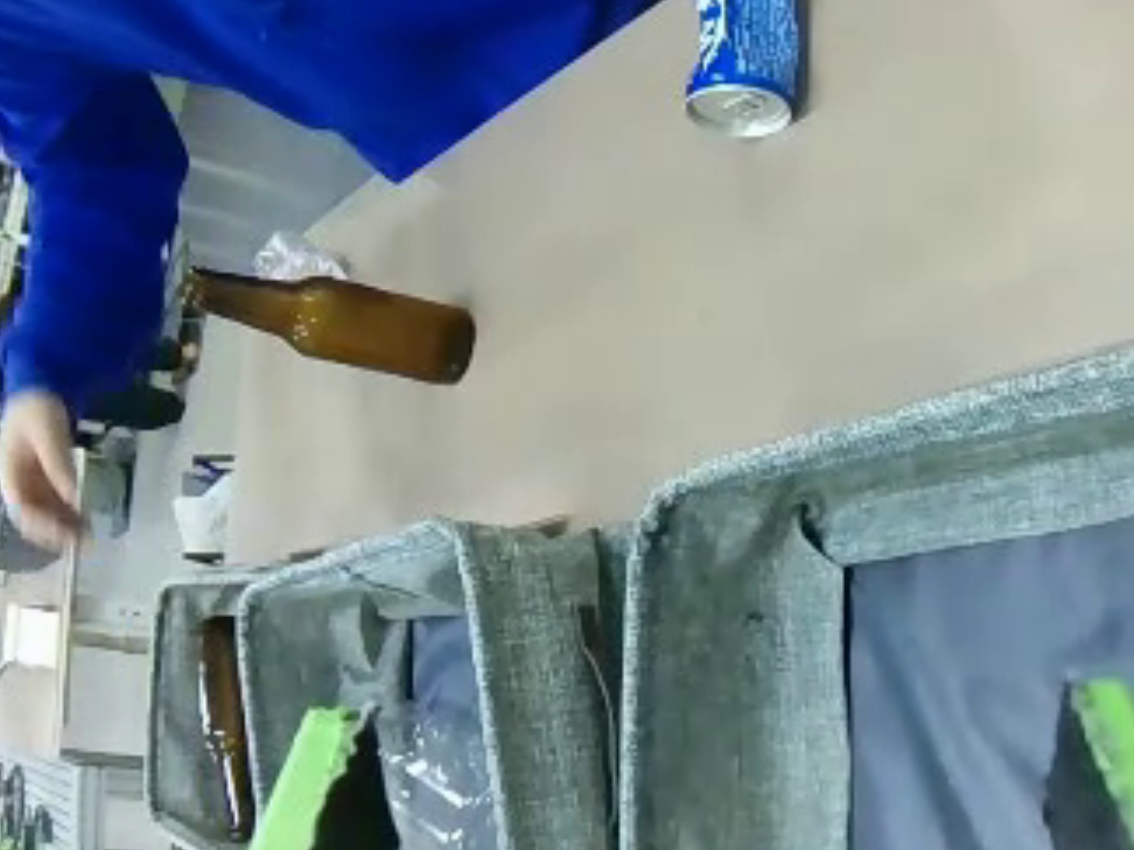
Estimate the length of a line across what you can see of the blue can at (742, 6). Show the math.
True span: about 5.1 cm
Edges: (698, 6), (803, 6)
Span in pixels = 803 - 698 = 105 px
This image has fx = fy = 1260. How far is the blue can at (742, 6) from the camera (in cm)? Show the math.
Depth = focal length * true span / span in pixels = 1260 * 5.1 / 105 = 61.2 cm
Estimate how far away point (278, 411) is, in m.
1.10
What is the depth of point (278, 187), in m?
4.07
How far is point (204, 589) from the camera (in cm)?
102.3
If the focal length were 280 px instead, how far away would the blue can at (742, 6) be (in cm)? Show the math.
Depth = focal length * true span / span in pixels = 280 * 5.1 / 105 = 13.6 cm
